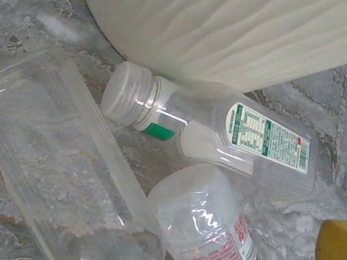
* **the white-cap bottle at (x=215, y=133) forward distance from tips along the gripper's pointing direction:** 13.4cm
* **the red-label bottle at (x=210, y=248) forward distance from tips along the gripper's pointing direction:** 8.8cm
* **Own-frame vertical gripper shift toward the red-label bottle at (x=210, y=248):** down
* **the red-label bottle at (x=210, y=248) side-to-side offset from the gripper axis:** 4.1cm right
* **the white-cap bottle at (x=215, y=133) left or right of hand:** right
